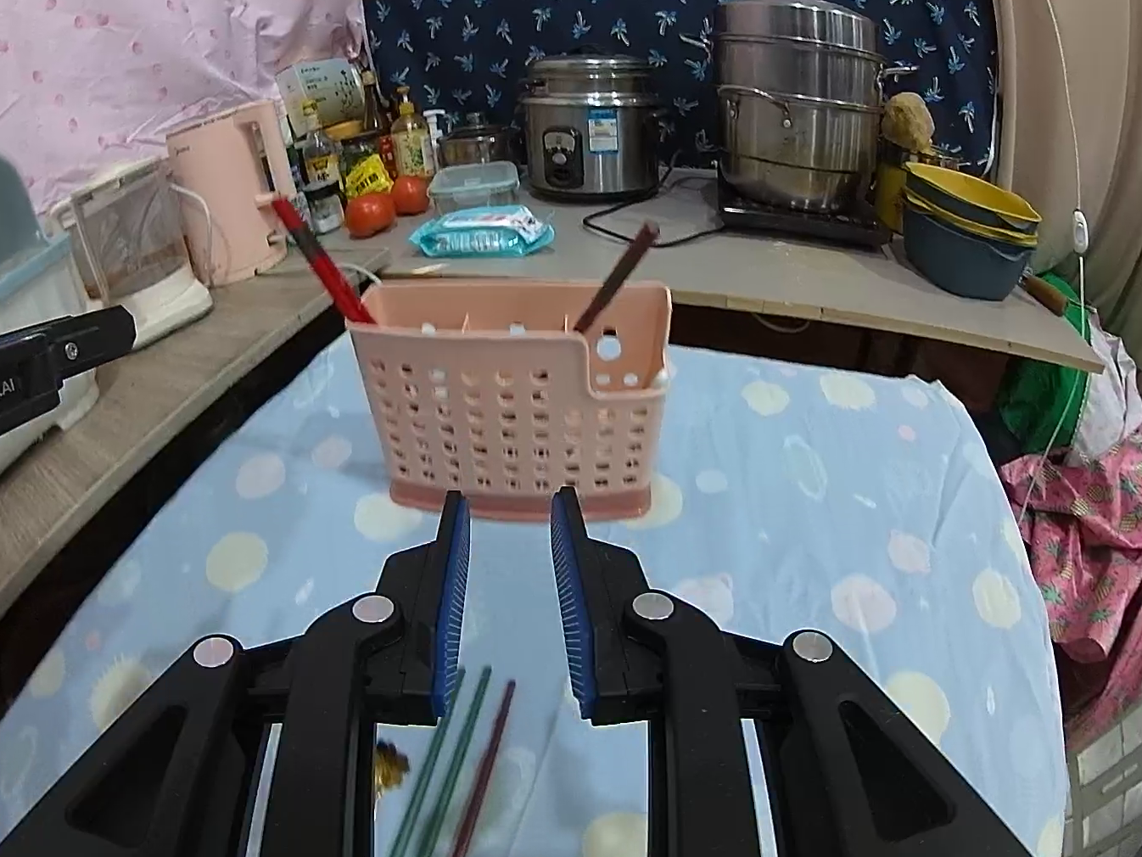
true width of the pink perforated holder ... 18 cm
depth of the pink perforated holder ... 30 cm
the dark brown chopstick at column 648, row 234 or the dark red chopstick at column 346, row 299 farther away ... the dark red chopstick
